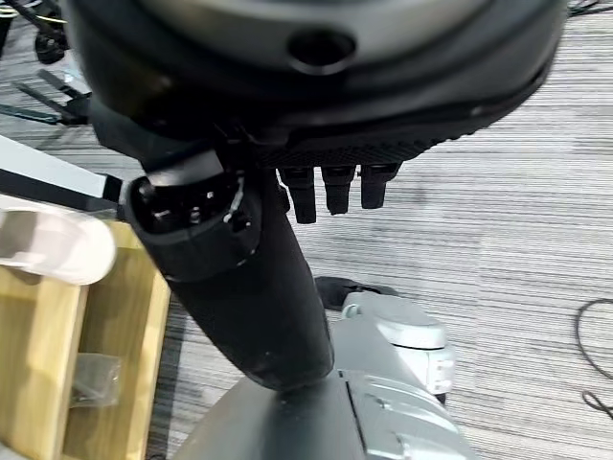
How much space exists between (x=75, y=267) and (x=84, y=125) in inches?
24.55

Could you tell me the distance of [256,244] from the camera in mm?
68

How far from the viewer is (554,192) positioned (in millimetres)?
524

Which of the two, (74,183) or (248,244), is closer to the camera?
(248,244)

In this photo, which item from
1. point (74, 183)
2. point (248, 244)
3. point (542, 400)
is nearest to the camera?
point (248, 244)

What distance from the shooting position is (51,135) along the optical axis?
825mm

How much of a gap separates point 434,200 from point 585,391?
0.402 m

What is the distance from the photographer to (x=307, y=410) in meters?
0.101

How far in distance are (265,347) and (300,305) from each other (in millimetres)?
17

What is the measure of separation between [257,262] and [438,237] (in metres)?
0.561

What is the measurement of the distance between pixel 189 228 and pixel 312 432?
75mm

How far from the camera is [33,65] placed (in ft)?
2.889

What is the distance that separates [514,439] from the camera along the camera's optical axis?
488 millimetres

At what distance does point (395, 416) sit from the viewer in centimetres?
10.3

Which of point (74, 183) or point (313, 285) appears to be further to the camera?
point (74, 183)

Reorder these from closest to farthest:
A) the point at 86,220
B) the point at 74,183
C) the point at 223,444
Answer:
the point at 223,444 → the point at 86,220 → the point at 74,183

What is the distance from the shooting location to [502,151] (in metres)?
0.551

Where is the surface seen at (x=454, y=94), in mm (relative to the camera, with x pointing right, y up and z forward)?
(25, 24, 48)

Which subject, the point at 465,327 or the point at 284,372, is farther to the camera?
the point at 465,327

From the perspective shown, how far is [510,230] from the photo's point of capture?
0.535m

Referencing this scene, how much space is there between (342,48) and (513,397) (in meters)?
0.648

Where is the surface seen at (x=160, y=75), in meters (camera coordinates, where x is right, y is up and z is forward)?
(-0.021, 0.024, 0.043)

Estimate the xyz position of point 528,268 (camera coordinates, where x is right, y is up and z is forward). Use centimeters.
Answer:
(39.7, -5.5, 52.0)
